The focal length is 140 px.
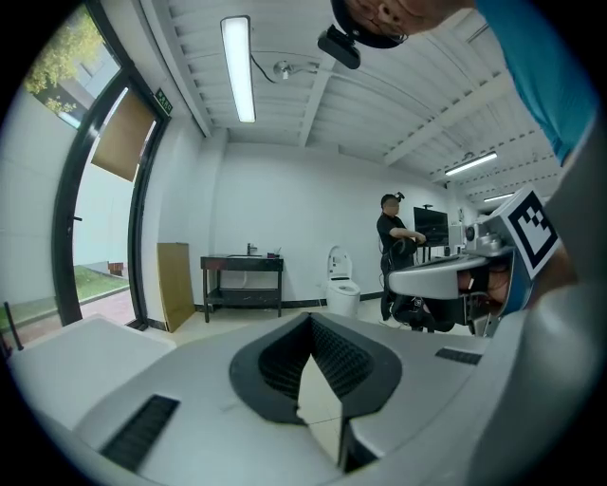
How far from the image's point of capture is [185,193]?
1500 millimetres

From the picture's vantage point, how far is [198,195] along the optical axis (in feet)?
5.53

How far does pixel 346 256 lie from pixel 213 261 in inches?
72.58

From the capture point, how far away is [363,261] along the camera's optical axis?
236.3 centimetres

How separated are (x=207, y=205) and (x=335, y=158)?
86.20 inches

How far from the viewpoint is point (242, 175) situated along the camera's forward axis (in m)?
1.99

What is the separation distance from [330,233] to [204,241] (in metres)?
1.86

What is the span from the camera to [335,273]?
82.75 inches

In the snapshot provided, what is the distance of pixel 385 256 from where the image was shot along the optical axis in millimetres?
1330

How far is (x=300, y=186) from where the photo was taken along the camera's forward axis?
7.112 ft

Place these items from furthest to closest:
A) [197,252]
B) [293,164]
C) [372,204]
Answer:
1. [372,204]
2. [293,164]
3. [197,252]

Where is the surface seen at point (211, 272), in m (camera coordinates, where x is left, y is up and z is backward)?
(1.351, -0.470, -1.791)

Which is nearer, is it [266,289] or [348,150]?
[266,289]

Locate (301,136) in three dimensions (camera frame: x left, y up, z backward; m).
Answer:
(0.092, 1.653, -1.984)

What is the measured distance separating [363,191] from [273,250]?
6.093 ft

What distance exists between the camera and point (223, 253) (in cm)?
191.8

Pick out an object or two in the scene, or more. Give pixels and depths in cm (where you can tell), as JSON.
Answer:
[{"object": "standing person", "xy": [393, 238], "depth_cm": 128.7}, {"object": "dark table", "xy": [241, 275], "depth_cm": 196.3}, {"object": "leaning board", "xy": [172, 279]}]

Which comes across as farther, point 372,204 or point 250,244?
point 372,204
